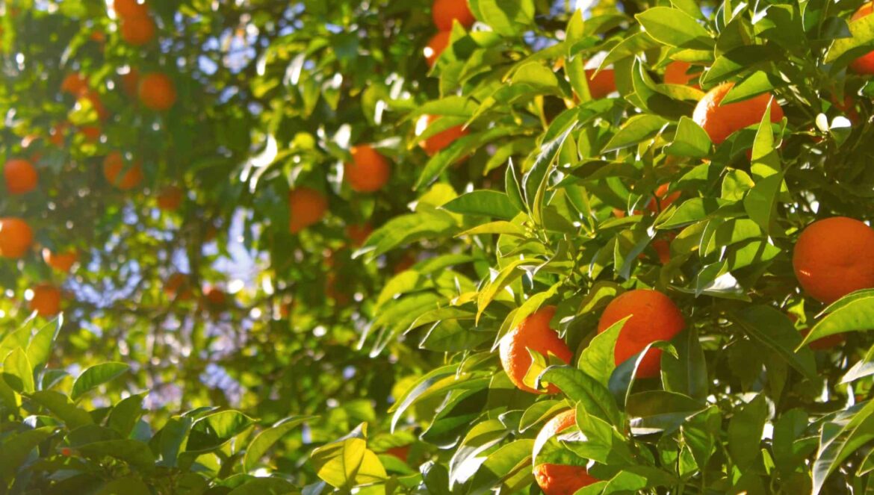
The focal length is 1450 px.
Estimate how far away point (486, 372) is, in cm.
124.7
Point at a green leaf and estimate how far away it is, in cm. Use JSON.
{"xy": [483, 204], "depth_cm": 125.1}
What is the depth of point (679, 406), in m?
1.026
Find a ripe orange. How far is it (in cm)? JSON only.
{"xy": [731, 113], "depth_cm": 117.0}
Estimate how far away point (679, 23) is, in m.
1.194
